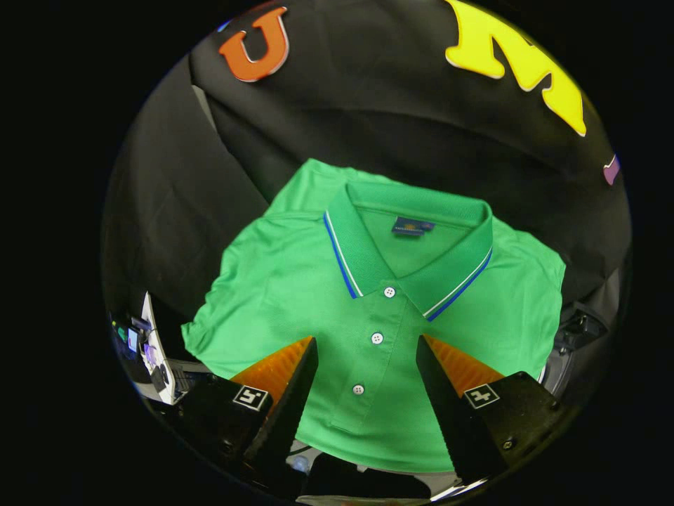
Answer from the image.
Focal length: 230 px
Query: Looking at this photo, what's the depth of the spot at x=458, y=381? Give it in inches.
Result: 3.1 in
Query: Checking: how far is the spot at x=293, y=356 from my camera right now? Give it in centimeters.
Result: 12.0 cm
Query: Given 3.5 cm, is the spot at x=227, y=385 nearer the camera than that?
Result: no
